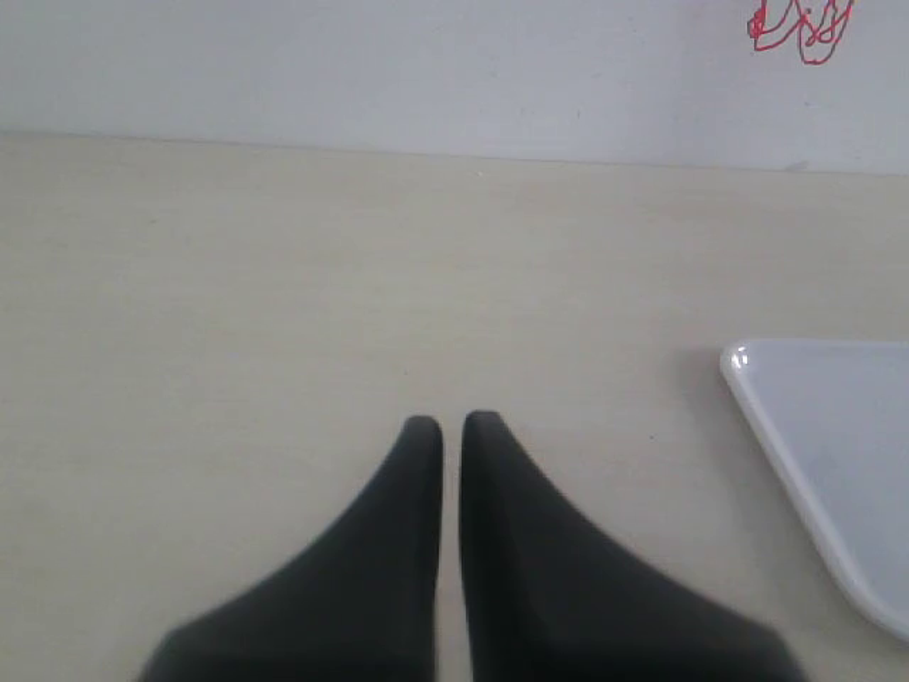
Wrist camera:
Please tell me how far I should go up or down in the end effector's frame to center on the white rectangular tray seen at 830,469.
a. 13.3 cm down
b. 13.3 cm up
a. 13.3 cm down
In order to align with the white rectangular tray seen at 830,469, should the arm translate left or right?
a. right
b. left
a. right
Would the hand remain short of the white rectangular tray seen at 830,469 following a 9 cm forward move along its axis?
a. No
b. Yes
b. Yes
